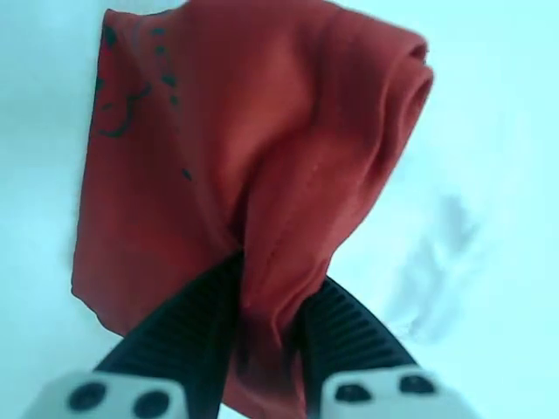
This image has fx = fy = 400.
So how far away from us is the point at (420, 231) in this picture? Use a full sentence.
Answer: The camera is separated from the point at (420, 231) by 22.7 cm.
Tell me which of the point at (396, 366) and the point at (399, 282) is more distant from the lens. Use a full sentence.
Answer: Comparing the point at (399, 282) and the point at (396, 366), the more distant object is the point at (399, 282).
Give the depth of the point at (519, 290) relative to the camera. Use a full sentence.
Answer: The distance between the lens and the point at (519, 290) is 24.0 cm.
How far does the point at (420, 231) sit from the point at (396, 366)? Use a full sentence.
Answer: In the real scene, the point at (396, 366) and the point at (420, 231) are separated by 15.6 cm, point to point.
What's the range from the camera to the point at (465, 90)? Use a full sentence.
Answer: The camera is separated from the point at (465, 90) by 21.3 cm.
